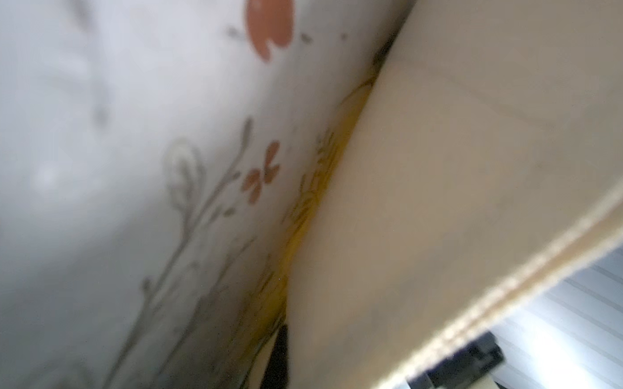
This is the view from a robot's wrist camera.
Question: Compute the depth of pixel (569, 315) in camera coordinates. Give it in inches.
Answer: Maybe 31.6 inches.

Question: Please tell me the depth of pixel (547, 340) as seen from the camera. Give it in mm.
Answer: Maybe 838 millimetres.

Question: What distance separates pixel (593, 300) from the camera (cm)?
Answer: About 77.6 centimetres.

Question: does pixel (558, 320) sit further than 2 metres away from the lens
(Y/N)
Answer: N.

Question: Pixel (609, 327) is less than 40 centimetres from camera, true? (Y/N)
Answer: N.

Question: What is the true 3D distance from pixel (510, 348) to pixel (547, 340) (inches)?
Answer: Close to 3.6 inches.

